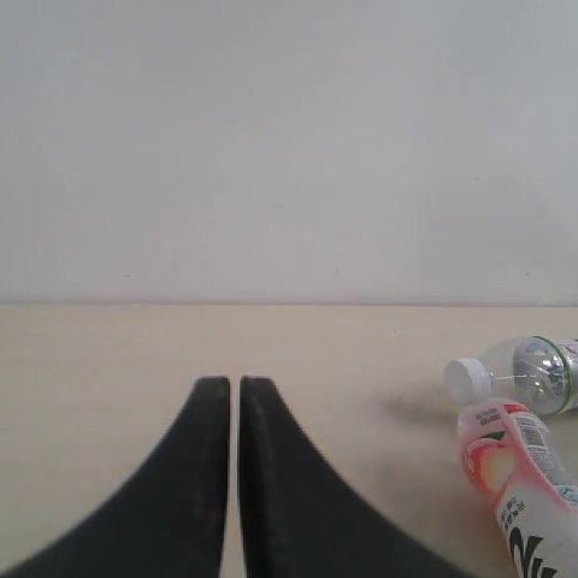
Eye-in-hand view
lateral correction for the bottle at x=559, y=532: right
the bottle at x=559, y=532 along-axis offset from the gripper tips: 5 inches
